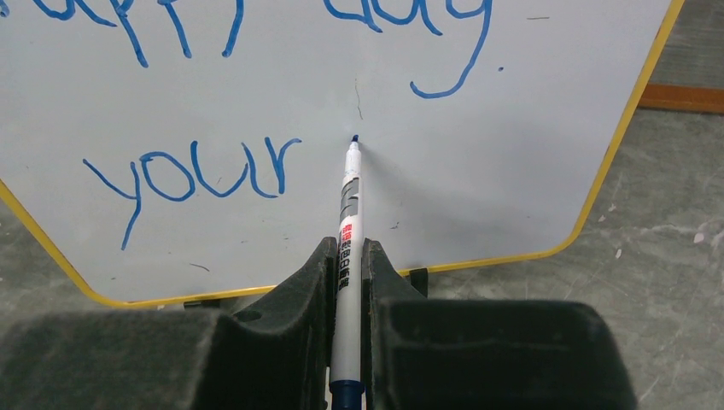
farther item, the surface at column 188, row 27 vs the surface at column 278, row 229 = The surface at column 278, row 229
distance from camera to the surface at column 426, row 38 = 171mm
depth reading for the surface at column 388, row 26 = 166mm
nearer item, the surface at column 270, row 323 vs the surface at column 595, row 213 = The surface at column 270, row 323
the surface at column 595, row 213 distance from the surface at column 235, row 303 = 310mm
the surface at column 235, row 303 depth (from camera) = 290mm
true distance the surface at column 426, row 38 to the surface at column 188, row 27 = 105mm
